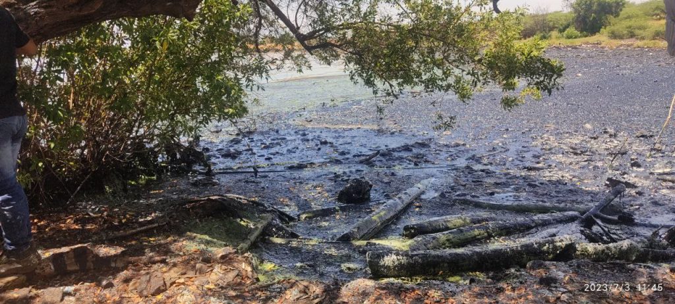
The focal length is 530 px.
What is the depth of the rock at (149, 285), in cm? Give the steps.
Endpoints: (129, 290), (164, 279)
True size ≈ 33.4 cm
Size in pixels = √((164 - 129)² + (290 - 279)²) = 37 px
Depth = focal length · true size / size in pixels = 530 · 33.4 / 37 = 478.4 cm
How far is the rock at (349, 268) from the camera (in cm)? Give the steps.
Endpoints: (340, 267), (361, 267)
True size ≈ 23.2 cm
Size in pixels = 361 - 340 = 21 px
Depth = focal length · true size / size in pixels = 530 · 23.2 / 21 = 585.5 cm
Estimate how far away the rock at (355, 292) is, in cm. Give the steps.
Endpoints: (339, 290), (375, 290)
True size ≈ 32.6 cm
Size in pixels = 375 - 339 = 36 px
Depth = focal length · true size / size in pixels = 530 · 32.6 / 36 = 479.9 cm
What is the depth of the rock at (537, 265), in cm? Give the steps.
Endpoints: (525, 267), (546, 264)
True size ≈ 21.2 cm
Size in pixels = √((546 - 525)² + (267 - 264)²) = 21 px
Depth = focal length · true size / size in pixels = 530 · 21.2 / 21 = 535.0 cm
